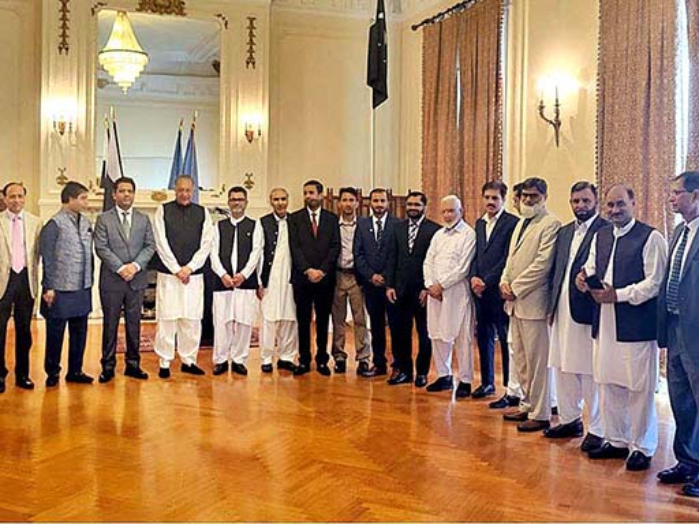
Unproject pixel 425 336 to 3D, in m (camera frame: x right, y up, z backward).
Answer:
(0.58, -0.57, -6.22)

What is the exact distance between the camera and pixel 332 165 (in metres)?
10.7

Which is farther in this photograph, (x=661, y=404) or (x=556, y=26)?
(x=556, y=26)

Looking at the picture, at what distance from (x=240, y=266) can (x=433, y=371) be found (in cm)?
180

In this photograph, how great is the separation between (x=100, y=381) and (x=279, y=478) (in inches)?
106

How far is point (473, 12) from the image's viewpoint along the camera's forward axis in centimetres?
870

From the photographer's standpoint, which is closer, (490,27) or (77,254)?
(77,254)

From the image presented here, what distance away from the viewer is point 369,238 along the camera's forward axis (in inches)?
250

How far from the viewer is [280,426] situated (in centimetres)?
491

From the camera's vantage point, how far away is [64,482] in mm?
3803

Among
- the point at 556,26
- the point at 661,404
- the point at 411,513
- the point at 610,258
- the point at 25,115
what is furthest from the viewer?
the point at 25,115

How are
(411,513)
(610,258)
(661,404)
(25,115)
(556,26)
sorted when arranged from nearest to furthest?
(411,513)
(610,258)
(661,404)
(556,26)
(25,115)

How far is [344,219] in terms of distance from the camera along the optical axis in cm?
664

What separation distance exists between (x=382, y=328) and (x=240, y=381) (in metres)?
1.20

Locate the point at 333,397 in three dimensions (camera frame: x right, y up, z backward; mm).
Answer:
(-111, -959, -5715)

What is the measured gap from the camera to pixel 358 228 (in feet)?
21.1

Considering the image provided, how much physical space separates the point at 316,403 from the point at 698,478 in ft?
8.34

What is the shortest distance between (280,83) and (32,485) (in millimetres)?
7597

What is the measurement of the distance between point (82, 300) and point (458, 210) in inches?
112

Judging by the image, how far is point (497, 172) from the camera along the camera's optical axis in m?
8.28

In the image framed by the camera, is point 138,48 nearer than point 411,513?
No

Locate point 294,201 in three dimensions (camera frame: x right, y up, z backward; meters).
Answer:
(-0.73, 0.80, -10.66)

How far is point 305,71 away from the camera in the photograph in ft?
34.8
